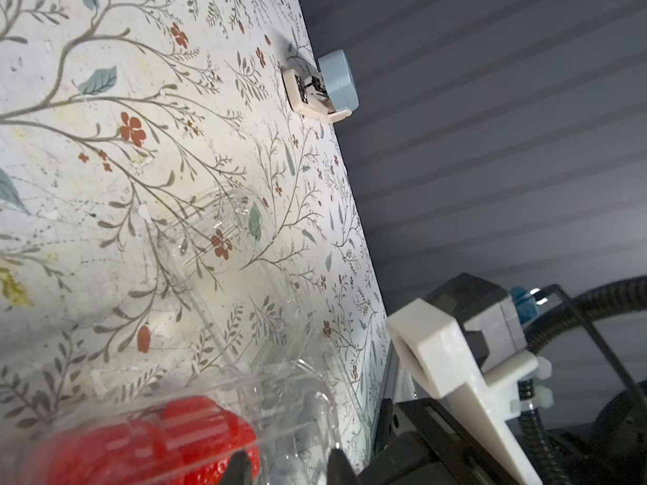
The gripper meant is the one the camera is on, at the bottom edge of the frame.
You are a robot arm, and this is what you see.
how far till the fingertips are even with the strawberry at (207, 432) 2.6 centimetres more.
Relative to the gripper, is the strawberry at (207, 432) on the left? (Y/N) Y
